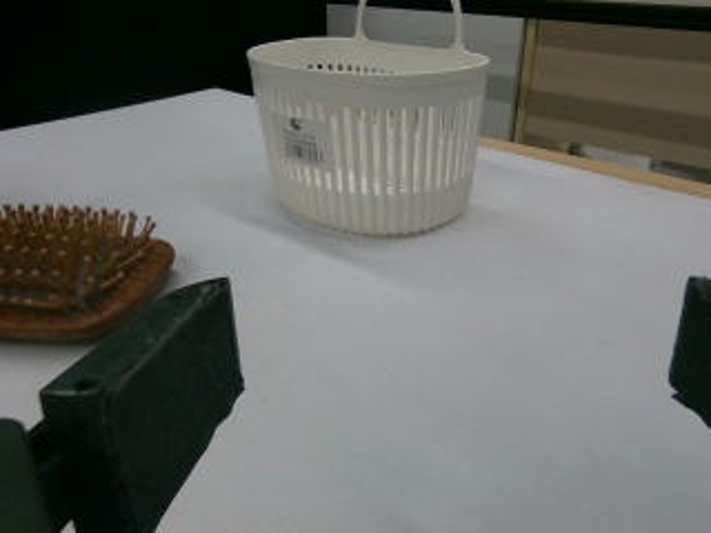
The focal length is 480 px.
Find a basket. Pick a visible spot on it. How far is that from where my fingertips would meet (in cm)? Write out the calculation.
Where the fingertips would meet: pixel (450, 294), depth ~ 11.2 cm
Basket: pixel (369, 105), depth ~ 26.0 cm
Ahead = object depth - fingertip depth = 26.0 - 11.2 = 14.8 cm
Right of the fingertips ~ -3.1 cm
Down from the fingertips ~ -9.3 cm
Straight-line distance = sqrt(ahead**2 + right**2 + down**2) = sqrt(14.8**2 + (-3.1)**2 + (-9.3)**2) = 17.8 cm
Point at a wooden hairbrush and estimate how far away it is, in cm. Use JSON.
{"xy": [52, 272], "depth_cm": 21.5}
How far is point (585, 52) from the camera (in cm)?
131.6
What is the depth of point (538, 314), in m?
0.245
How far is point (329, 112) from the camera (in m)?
0.266
